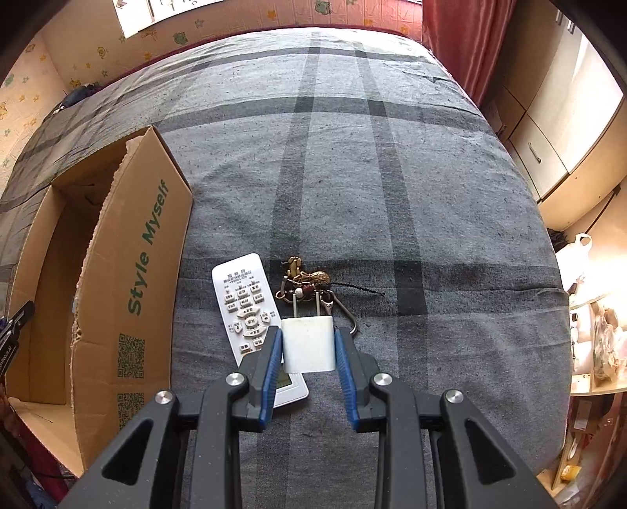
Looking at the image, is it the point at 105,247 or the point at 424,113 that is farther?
the point at 424,113

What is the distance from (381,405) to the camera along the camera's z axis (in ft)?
0.225

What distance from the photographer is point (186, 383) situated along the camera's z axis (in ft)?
0.599

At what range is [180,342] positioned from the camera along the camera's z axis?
0.648 ft

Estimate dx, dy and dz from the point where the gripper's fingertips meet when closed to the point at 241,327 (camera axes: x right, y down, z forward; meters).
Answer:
(-0.056, 0.009, 0.059)

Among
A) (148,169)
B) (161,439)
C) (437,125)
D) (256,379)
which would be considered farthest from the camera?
(437,125)

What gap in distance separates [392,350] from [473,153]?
1.012ft

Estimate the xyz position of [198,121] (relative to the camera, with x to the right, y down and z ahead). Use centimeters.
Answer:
(-19.0, -25.8, 32.2)

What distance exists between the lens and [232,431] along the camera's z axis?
0.178ft

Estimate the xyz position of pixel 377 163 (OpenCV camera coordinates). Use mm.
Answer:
(82, -130, 262)

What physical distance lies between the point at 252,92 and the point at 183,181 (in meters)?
0.256

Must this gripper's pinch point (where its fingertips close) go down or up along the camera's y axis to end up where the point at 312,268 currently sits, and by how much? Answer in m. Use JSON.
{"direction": "up", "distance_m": 0.039}

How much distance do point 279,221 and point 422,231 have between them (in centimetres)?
14.6

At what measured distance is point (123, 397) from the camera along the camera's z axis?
114 mm

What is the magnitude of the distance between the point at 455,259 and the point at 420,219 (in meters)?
0.055

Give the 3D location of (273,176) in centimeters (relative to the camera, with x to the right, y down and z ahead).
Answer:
(-4.1, -10.9, 26.0)

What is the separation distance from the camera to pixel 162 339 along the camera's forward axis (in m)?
0.181

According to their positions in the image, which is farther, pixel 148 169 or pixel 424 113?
pixel 424 113

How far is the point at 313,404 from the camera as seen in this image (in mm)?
176

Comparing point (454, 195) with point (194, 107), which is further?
point (194, 107)

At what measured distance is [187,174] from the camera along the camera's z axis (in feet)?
0.894

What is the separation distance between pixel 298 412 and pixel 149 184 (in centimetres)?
23.2

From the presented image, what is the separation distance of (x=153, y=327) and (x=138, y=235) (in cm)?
7.7

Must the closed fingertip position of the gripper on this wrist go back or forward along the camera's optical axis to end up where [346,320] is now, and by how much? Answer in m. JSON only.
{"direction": "forward", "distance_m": 0.072}

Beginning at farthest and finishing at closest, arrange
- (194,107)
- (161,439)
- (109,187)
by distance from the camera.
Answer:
(194,107)
(109,187)
(161,439)

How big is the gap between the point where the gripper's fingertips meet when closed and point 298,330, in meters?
0.016

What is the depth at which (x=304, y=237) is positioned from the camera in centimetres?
23.1
